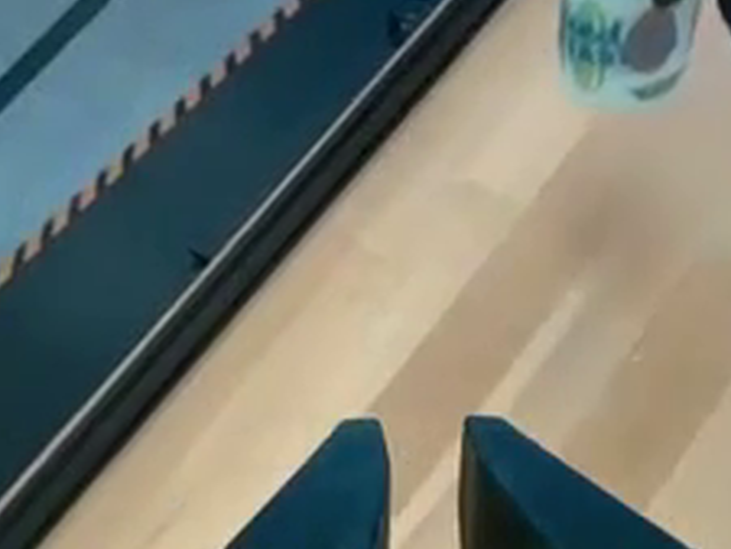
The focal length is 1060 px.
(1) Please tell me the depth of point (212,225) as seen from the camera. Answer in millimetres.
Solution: around 1720 millimeters
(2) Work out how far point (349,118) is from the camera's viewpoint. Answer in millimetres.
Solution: around 631 millimeters
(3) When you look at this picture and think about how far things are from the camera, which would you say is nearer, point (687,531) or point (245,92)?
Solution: point (687,531)
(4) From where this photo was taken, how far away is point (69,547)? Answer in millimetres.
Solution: around 540 millimeters
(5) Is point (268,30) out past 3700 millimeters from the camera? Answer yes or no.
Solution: no
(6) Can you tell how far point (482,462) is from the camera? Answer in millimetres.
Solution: around 94 millimeters
